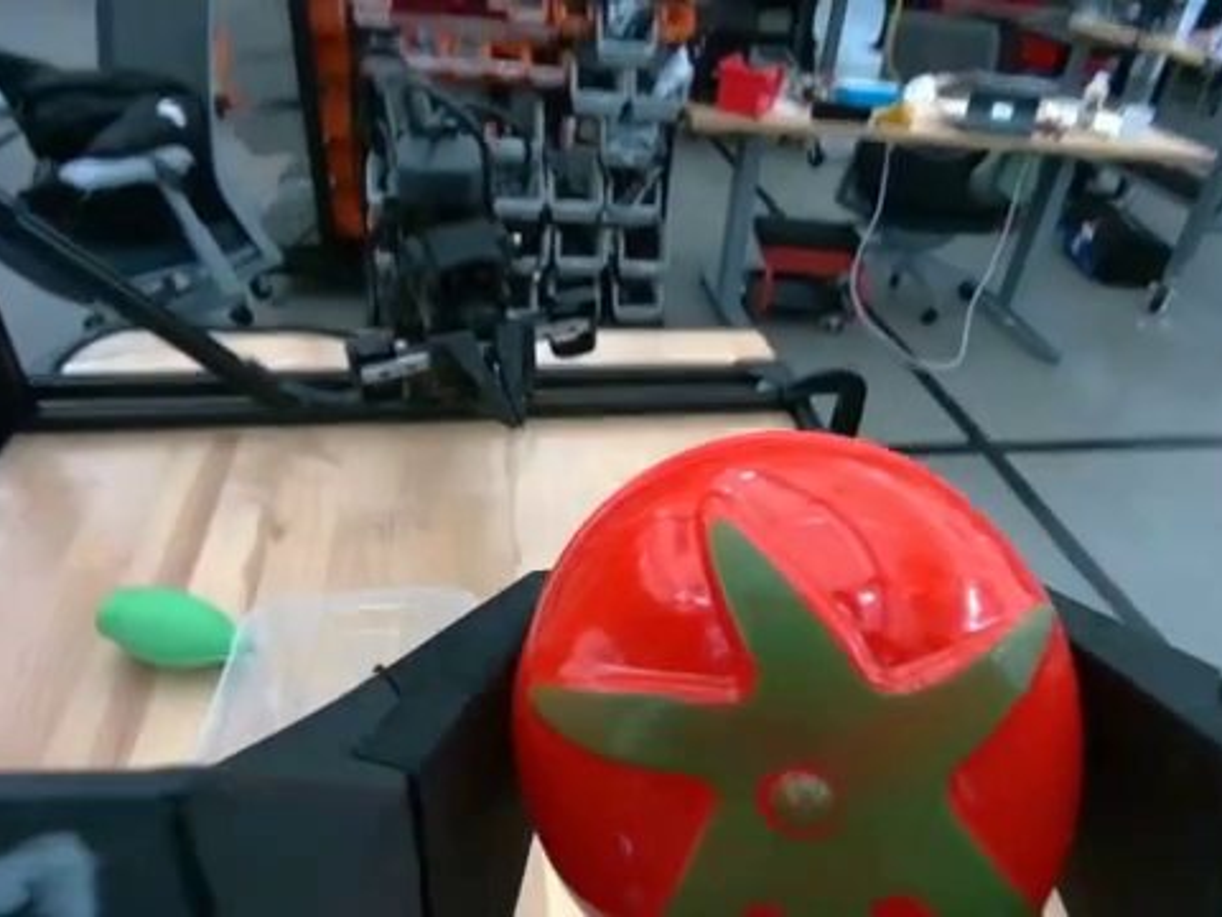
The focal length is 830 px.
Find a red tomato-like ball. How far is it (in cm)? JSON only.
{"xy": [800, 714], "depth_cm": 6.5}
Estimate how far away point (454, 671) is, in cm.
7.4
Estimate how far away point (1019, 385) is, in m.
2.763
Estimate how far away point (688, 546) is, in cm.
7.3
